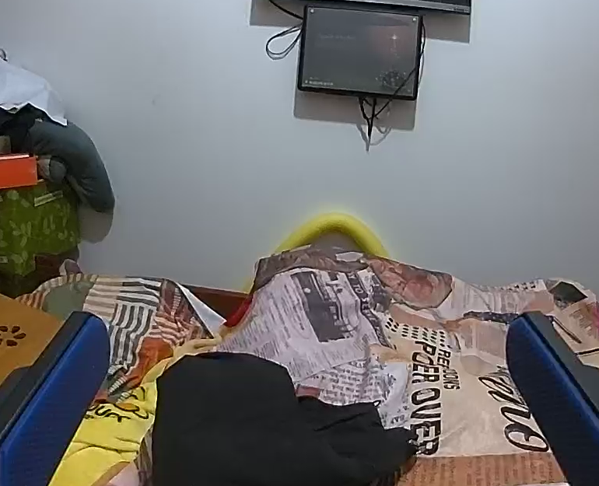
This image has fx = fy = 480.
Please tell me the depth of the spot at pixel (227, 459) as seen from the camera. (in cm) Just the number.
48.0
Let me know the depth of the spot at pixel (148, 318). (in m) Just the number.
1.101
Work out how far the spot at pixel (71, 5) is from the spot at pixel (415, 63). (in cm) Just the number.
134.1
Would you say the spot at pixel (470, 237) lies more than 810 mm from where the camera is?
Yes
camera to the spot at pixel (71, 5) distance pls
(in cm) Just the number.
155.9
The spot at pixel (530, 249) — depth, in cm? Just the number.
166.7
